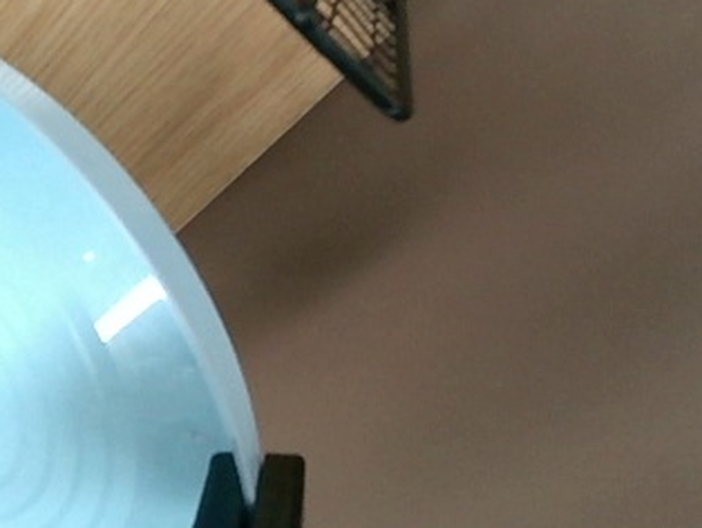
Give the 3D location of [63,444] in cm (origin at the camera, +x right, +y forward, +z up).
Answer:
(-6.2, 18.8, -3.9)

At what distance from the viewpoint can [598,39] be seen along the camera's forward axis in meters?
0.410

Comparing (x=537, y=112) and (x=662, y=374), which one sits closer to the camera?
(x=537, y=112)

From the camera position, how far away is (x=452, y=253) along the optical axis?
47.1cm

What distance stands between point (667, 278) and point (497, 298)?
9.1 centimetres

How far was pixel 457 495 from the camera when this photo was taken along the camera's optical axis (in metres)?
0.557

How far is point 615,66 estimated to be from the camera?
16.36 inches

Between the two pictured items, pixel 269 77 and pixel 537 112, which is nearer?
pixel 269 77

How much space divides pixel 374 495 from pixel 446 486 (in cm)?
4.5

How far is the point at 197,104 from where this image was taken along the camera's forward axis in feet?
0.871

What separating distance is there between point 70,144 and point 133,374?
0.053 metres

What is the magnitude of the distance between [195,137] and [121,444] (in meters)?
0.120

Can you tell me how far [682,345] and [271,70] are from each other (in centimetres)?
33.1

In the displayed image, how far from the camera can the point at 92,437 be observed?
183 mm

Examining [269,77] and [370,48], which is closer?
[370,48]

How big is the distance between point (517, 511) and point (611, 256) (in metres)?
0.188

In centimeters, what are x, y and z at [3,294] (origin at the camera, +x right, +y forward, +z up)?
(-7.0, 17.2, -0.6)

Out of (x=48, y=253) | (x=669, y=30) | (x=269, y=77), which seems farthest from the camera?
(x=669, y=30)

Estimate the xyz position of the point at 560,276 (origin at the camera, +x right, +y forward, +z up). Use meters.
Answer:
(0.113, 0.475, -0.006)

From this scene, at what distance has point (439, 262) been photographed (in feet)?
1.555

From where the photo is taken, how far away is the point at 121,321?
163mm

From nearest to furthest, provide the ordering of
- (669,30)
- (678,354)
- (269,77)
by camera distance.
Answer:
1. (269,77)
2. (669,30)
3. (678,354)

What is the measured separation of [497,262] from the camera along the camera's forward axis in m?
0.472
